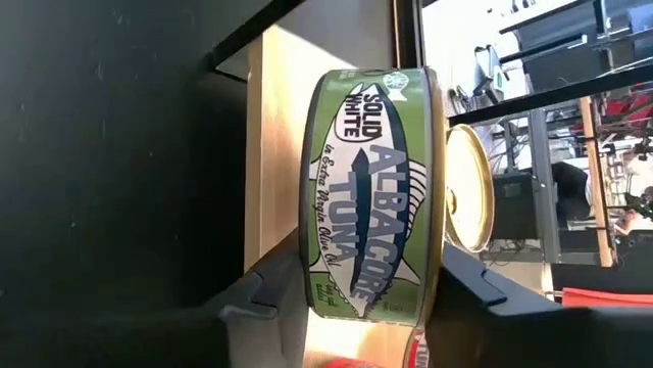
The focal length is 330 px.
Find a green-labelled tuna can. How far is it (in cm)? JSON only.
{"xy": [372, 154], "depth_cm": 7.5}
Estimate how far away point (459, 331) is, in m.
0.069
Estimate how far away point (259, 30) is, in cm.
14.7
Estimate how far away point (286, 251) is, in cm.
8.4
